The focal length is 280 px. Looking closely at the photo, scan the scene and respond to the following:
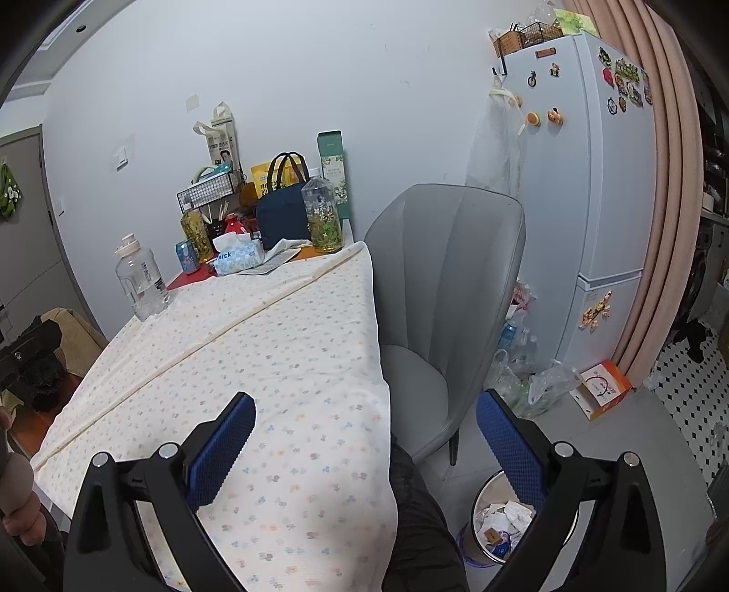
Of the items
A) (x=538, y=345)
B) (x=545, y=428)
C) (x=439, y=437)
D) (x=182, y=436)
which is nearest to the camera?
(x=182, y=436)

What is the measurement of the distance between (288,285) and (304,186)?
0.29 meters

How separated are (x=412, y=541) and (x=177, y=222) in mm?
1390

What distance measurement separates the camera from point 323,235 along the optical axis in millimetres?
720

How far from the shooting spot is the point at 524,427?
7.6cm

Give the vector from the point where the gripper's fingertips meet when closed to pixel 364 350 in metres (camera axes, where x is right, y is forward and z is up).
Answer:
(-0.002, 0.260, -0.017)

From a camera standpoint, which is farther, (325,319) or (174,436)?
(325,319)

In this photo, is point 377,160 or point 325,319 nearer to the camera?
point 325,319

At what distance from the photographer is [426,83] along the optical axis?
813 millimetres

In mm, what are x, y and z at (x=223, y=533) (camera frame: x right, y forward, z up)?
(-137, 179, -212)

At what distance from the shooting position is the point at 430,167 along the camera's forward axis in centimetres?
101.8

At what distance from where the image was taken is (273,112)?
84.5 centimetres

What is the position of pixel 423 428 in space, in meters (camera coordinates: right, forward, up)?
(0.131, 0.579, -0.260)

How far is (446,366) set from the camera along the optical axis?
26.61 inches

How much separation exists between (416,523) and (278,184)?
0.93m

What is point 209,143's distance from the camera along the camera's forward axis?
0.81 metres

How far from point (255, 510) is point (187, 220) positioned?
0.95m

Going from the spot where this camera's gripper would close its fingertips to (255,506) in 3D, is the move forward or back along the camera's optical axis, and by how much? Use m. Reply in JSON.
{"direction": "forward", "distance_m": 0.079}

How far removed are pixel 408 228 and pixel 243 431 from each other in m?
0.68

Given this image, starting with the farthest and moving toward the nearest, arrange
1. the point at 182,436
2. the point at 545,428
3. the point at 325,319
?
the point at 545,428, the point at 325,319, the point at 182,436

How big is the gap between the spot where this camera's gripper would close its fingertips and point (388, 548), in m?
0.19

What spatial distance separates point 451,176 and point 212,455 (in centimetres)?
121.9

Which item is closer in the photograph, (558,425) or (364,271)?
(364,271)

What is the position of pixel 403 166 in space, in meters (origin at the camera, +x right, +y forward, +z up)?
(0.152, 1.011, 0.587)

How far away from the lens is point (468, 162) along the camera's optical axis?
100.3 cm

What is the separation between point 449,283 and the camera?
0.62m

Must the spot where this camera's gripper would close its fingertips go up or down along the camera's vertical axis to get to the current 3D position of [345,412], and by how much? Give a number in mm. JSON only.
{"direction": "down", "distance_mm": 77}
